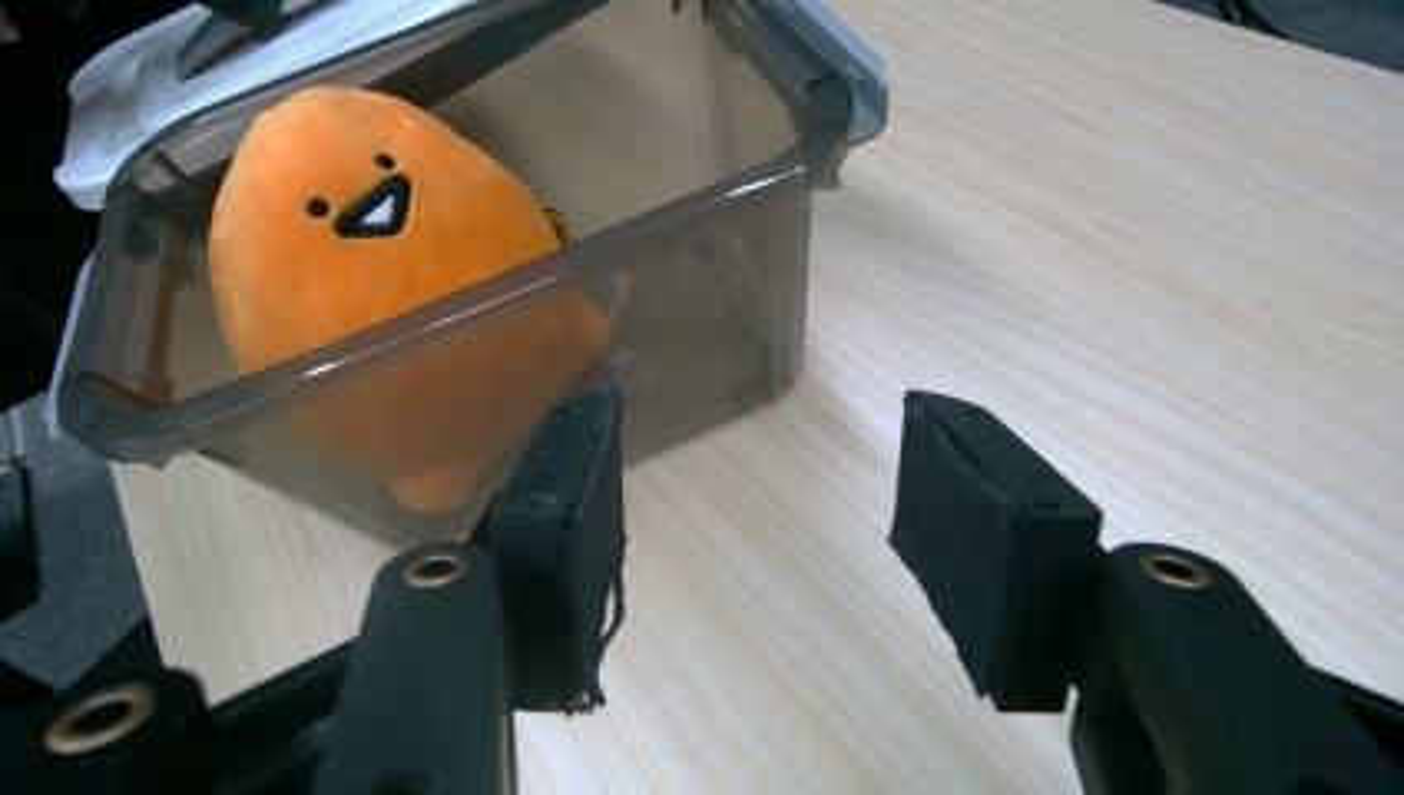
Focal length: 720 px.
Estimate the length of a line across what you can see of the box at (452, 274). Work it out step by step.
Real size ≈ 25.3 cm
Edge pixels: (64, 426), (882, 108)
Size in pixels = √((882 − 64)² + (426 − 108)²) = 878 px
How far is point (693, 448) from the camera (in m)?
0.30
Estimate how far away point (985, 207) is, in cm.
34.5
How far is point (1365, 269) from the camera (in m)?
0.29
